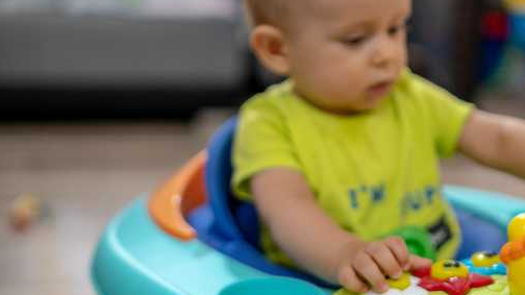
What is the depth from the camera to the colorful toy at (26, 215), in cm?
168.3
